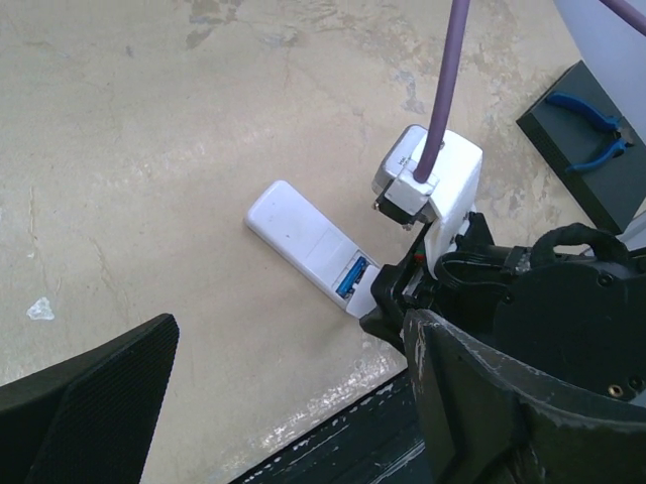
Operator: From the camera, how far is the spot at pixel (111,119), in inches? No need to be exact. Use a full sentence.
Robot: The spot at pixel (111,119) lies at roughly 14 in from the camera.
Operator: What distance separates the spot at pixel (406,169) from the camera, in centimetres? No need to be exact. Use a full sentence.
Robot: The spot at pixel (406,169) sits 21 cm from the camera.
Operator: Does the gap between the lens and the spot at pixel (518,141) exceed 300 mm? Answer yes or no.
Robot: Yes
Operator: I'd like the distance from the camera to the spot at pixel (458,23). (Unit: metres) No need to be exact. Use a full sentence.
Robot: The distance from the camera to the spot at pixel (458,23) is 0.18 m.
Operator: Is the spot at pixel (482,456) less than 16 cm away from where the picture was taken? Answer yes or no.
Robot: Yes
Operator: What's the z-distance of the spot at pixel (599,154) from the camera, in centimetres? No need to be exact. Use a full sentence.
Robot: From the lens, the spot at pixel (599,154) is about 57 cm away.
